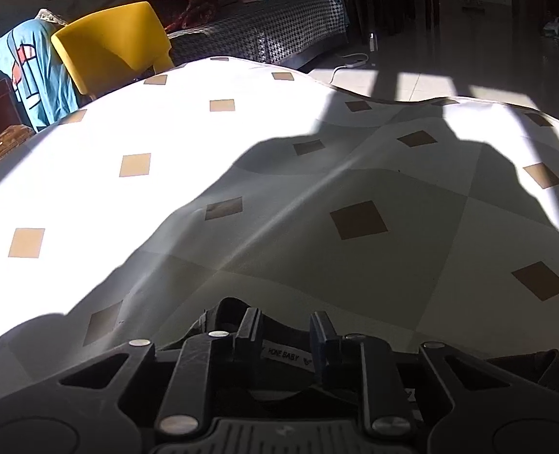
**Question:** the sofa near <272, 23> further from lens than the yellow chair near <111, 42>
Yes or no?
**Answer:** yes

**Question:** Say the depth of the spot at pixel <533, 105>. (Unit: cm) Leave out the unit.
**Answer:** 120.6

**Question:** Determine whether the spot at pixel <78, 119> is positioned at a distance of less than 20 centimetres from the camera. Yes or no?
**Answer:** no

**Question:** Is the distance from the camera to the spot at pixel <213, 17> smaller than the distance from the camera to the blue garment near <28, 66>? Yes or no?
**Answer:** no

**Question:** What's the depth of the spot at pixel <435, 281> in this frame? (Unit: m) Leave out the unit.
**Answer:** 0.253

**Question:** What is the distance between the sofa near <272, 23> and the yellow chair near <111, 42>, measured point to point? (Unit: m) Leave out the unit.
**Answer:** 0.779

